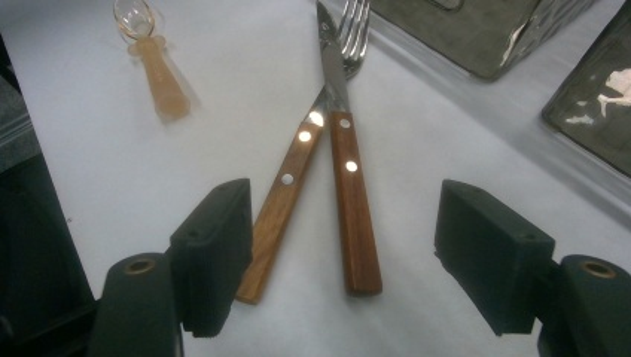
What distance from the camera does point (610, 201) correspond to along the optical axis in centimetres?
15.5

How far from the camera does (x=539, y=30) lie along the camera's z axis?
0.182m

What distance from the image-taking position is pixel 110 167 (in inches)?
7.61

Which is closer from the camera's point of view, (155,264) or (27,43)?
(155,264)

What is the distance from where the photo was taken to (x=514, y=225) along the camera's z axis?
0.072m

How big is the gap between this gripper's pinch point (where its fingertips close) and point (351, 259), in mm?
41

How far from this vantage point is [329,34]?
0.720ft

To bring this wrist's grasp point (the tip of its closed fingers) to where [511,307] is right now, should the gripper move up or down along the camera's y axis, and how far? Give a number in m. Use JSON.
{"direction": "down", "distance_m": 0.020}

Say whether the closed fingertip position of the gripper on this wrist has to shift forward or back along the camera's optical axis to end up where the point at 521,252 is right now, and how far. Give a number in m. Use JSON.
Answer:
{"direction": "back", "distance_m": 0.046}

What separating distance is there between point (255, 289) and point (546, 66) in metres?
0.214

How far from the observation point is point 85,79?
0.763 feet

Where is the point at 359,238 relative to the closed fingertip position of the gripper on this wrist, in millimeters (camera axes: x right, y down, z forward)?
(11, 19, 34)

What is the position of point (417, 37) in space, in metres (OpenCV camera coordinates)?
(0.069, -0.094, 0.214)

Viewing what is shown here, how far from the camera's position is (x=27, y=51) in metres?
0.254

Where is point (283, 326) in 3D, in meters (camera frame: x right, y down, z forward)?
(-0.014, 0.065, 0.143)

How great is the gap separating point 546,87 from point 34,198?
35.6 cm

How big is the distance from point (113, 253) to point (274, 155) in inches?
3.89

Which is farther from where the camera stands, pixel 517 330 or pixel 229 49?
pixel 229 49

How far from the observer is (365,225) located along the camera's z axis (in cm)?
15.0

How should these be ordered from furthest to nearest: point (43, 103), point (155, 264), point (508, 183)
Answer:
point (43, 103)
point (508, 183)
point (155, 264)

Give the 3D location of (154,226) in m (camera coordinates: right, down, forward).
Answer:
(-0.086, 0.025, 0.172)

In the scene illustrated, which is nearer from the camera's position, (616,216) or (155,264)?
(155,264)

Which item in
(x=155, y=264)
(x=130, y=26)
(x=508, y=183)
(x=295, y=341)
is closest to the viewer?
(x=155, y=264)

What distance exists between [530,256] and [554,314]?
1.1 centimetres

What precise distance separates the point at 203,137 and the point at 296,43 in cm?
9.6

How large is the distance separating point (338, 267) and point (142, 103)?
0.558 feet

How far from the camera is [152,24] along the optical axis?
256mm
